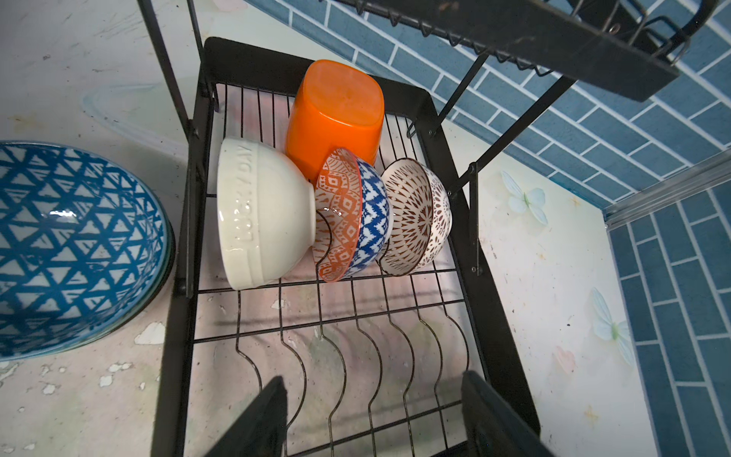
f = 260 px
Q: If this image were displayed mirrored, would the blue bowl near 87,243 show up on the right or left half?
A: right
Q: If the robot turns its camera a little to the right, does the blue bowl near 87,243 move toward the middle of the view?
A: no
